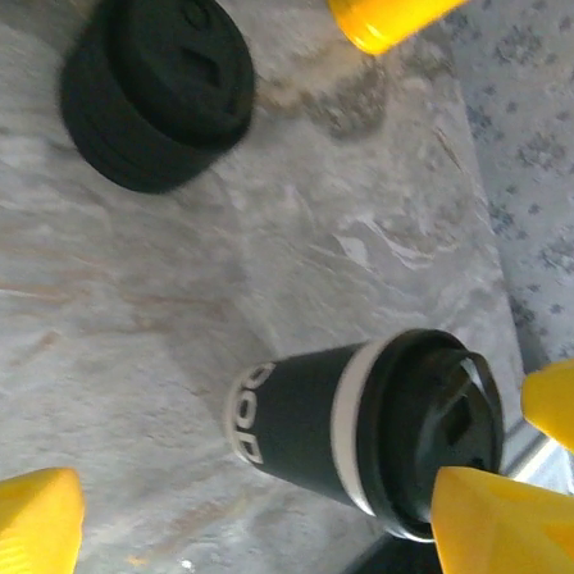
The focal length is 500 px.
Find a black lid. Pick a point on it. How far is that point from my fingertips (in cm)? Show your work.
Where the fingertips would meet: pixel (256, 497), depth ≈ 9.3 cm
Black lid: pixel (156, 76), depth ≈ 20.7 cm
Forward = object depth - fingertip depth = 20.7 - 9.3 = 11.4 cm
Right of the fingertips ≈ -4.0 cm
Down from the fingertips ≈ -13.1 cm
Total distance = √(forward² + right² + down²) = √(11.4² + (-4.0)² + (-13.1)²) = 17.8 cm
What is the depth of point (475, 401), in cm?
20.5
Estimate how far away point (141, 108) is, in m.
0.22
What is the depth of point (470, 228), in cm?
49.0
